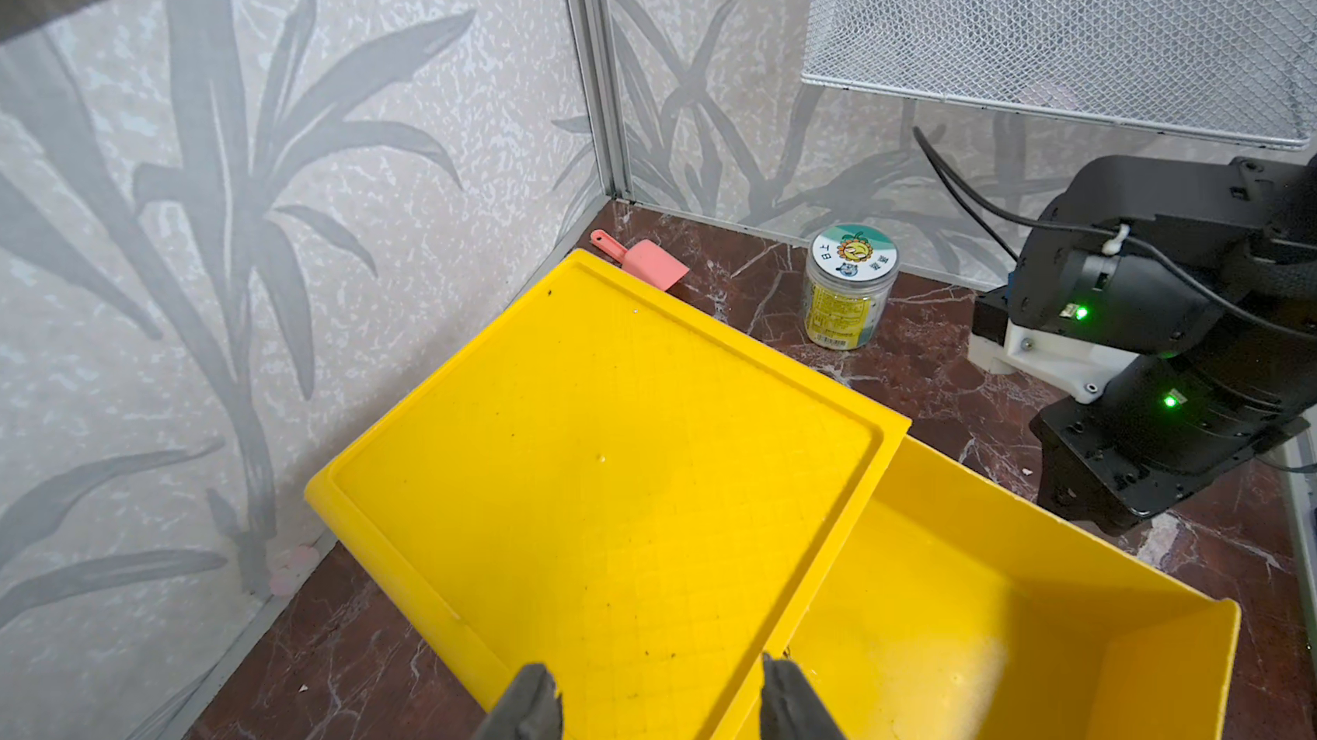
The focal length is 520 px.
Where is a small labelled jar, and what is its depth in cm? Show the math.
Location: (854, 257)
Endpoints: (804, 282), (890, 292)
Size in pixels = √((890 − 804)² + (292 − 282)²) = 87 px
Real size ≈ 7.7 cm
Depth = focal length × real size / size in pixels = 520 × 7.7 / 87 = 46.0 cm
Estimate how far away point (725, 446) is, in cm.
23.2
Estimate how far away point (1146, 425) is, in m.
0.26
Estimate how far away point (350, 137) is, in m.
0.42
